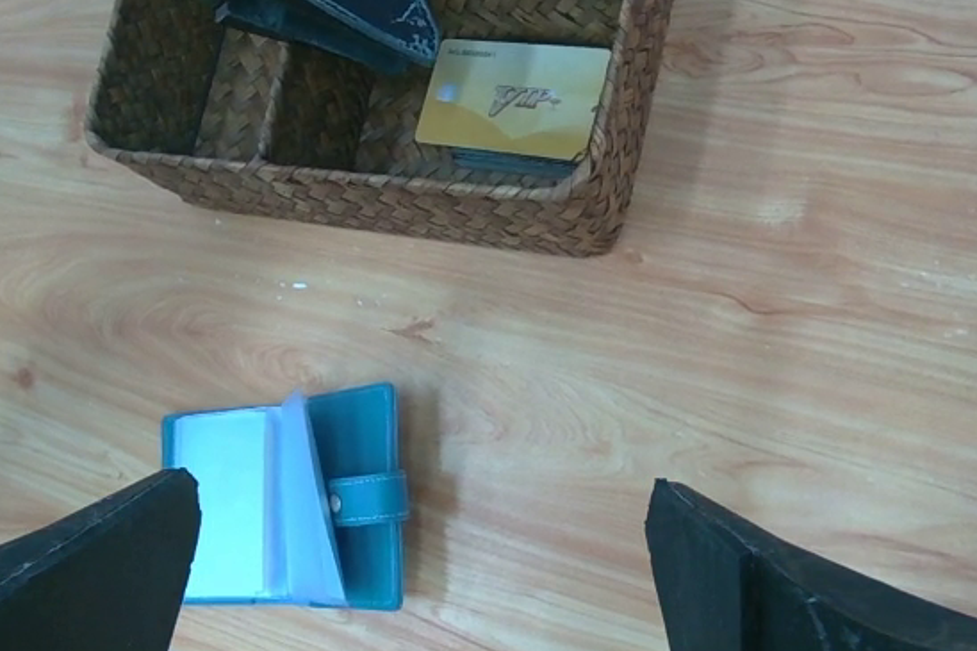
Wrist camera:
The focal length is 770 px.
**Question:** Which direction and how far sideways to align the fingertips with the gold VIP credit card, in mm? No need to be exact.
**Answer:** 34 millimetres to the right.

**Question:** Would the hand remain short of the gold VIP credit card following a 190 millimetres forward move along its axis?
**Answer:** Yes.

